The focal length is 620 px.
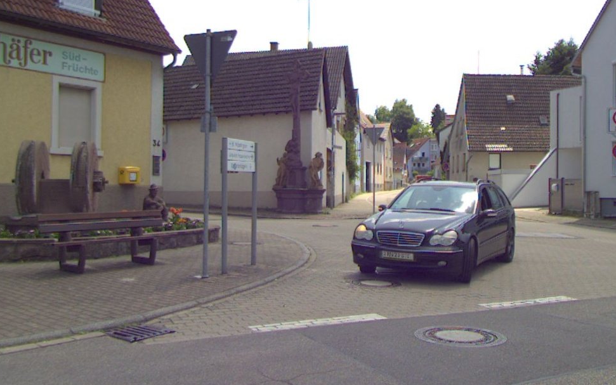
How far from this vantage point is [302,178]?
24709 millimetres

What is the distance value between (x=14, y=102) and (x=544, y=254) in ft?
39.1

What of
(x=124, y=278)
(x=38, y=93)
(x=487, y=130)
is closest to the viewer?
(x=124, y=278)

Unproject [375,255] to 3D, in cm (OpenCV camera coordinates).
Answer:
(95, 85, 872)

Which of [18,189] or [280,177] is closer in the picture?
[18,189]

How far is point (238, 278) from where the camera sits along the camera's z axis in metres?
8.06

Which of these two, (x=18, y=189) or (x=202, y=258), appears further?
(x=18, y=189)

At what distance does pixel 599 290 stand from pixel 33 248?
8.21 meters

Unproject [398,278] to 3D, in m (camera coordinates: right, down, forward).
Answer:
(1.26, 1.14, 8.67)

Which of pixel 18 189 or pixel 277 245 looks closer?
pixel 18 189

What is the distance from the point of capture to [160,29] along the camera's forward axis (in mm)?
17726

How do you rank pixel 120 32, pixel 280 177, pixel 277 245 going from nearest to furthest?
pixel 277 245
pixel 120 32
pixel 280 177

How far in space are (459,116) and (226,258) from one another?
40.9 meters

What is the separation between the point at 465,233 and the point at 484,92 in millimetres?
40464

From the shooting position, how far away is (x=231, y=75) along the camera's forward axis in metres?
29.0

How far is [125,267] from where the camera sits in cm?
887

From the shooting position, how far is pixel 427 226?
861cm

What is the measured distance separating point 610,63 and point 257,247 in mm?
19489

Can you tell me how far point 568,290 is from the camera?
8305 mm

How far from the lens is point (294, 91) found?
965 inches

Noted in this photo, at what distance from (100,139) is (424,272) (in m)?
10.3

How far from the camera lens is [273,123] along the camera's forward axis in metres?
25.9

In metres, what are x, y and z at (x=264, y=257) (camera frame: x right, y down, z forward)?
(-0.68, 0.99, 10.05)
